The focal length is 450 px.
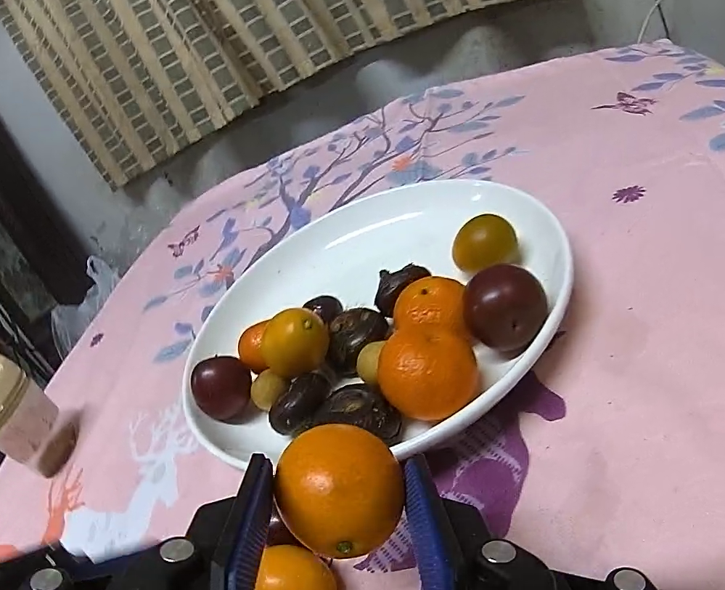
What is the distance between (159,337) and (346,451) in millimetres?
382

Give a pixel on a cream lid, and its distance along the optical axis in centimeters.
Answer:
(7, 412), 30.1 centimeters

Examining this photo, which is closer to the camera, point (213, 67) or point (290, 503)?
point (290, 503)

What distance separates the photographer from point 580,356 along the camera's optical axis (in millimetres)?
197

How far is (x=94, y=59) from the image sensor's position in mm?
975

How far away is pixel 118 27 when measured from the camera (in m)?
0.981

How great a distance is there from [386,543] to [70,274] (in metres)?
1.692

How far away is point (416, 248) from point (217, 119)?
87.9cm

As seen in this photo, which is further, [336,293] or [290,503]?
[336,293]

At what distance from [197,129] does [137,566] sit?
1138 mm

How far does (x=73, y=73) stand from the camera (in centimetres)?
103.5

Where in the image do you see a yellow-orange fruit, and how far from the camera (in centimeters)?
(292, 586), 14.4 centimeters

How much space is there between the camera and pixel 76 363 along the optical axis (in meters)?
0.495

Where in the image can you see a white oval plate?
(490,205)

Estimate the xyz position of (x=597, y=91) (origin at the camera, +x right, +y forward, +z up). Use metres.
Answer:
(0.274, 0.434, 0.247)

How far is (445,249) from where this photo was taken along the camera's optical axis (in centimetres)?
30.8

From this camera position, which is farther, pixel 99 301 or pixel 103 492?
pixel 99 301

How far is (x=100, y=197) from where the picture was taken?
1.398 m

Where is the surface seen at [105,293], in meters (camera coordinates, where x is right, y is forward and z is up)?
(-0.796, 1.231, 0.026)

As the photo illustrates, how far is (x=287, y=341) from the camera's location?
227 millimetres
